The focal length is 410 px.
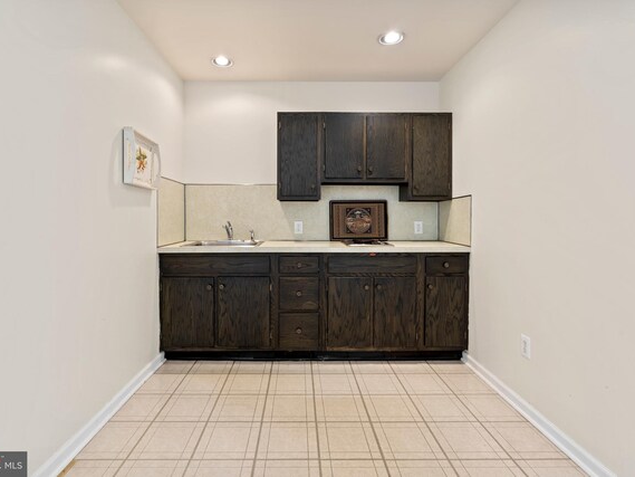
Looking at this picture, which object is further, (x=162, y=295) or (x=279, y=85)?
(x=279, y=85)

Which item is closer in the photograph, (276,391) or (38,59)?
(38,59)

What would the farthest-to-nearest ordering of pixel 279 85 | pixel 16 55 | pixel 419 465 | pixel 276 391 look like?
pixel 279 85, pixel 276 391, pixel 419 465, pixel 16 55

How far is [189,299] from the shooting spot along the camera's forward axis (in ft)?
10.1

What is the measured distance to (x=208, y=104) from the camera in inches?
145

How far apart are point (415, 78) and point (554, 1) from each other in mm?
1649

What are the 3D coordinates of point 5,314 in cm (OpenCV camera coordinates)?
(-111, 27, 142)

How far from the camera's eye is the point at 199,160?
3.71 meters

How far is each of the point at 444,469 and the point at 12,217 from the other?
6.68ft

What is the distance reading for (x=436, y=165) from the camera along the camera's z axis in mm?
3450

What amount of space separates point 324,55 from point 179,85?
1310 millimetres

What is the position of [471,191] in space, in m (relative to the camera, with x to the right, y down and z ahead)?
(1.15, -0.35, 3.08)

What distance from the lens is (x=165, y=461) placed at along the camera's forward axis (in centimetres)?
185

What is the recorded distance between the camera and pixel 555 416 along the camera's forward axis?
6.81ft

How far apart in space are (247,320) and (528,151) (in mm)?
2182

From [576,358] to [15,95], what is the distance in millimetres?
2584

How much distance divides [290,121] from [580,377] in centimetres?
261

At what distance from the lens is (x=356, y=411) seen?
236 cm

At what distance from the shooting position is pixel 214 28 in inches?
105

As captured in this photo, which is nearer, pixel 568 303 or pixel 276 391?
pixel 568 303

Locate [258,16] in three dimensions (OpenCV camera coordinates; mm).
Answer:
(-367, -1372, 2515)

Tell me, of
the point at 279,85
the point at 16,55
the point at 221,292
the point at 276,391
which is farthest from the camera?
the point at 279,85

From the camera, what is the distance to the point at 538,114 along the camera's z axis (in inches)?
87.1
